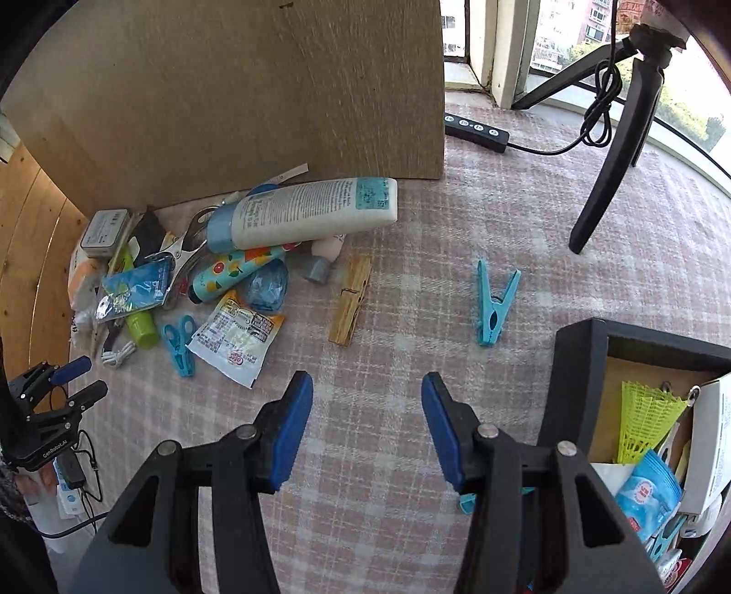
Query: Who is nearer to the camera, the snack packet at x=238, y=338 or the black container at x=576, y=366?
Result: the black container
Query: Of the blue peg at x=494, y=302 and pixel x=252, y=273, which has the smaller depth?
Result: the blue peg at x=494, y=302
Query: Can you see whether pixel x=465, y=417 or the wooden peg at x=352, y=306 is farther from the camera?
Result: the wooden peg at x=352, y=306
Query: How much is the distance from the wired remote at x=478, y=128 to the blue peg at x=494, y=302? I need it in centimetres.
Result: roughly 15.2 cm
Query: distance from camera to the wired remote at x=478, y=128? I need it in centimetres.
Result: roughly 19.3 cm
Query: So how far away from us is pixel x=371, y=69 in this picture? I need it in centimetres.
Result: roughly 12.4 cm
